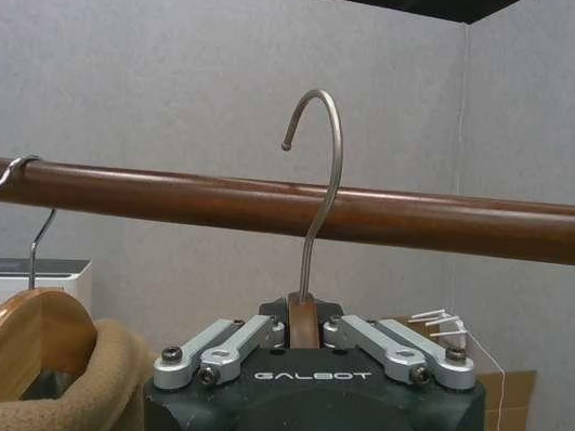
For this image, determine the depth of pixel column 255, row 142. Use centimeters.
around 180.3 cm
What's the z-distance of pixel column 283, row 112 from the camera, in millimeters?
around 1821 mm
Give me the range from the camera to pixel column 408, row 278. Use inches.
around 80.3 in
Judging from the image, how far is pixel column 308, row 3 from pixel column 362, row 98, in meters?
around 0.463 m
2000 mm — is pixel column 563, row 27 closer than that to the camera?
yes
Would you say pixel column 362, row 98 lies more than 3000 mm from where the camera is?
no
